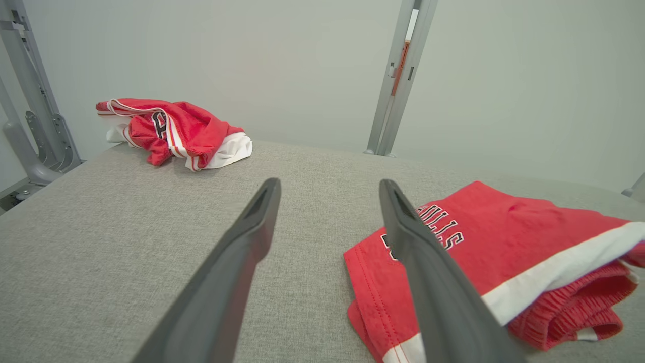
Please determine whether pixel (73, 282) is closer to the camera than pixel (341, 129). Format: JSON
Answer:
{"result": true}
What is the distance between the camera and pixel (423, 153)? Answer in centimeters. Format: JSON
Answer:
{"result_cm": 77.3}
What's the camera's distance to pixel (101, 39)? Answer in centimeters. Format: JSON
Answer:
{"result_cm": 62.6}
Quick one: depth of pixel (94, 31)? Answer in centimeters. Format: JSON
Answer:
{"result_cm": 61.7}
Pixel (436, 127) is how far from pixel (423, 153)? Answer in centimeters. Format: JSON
Answer:
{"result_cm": 8.6}
How far is pixel (341, 129) to pixel (574, 29)? Answer in centimeters. Format: JSON
Answer:
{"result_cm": 65.3}
Please report the distance between the lens and pixel (436, 127). Answer in centimeters. Format: JSON
Answer:
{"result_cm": 73.0}
Guess how far pixel (574, 29) is from the lens. Answer in centimeters. Format: JSON
Answer:
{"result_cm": 58.8}
